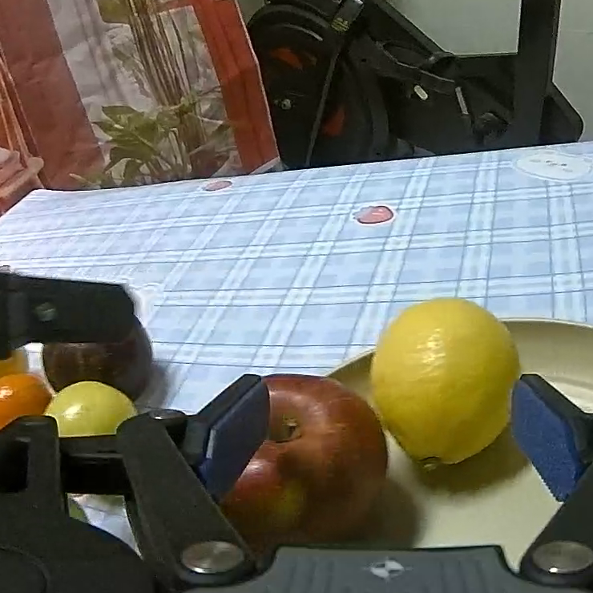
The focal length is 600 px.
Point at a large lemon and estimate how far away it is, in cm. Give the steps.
Location: (444, 379)
Opposite edges: (402, 312), (489, 445)
Size in pixels = √((489 − 402)² + (445 − 312)²) = 159 px
Real size ≈ 5.7 cm
Depth = focal length × real size / size in pixels = 600 × 5.7 / 159 = 21.5 cm
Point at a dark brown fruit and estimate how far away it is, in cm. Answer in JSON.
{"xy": [103, 363], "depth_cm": 25.8}
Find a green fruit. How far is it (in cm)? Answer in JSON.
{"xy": [91, 411], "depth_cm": 22.0}
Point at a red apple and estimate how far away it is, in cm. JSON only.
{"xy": [312, 463], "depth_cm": 16.6}
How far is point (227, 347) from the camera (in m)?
0.315
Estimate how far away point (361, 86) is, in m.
1.200
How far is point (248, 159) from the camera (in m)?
1.253
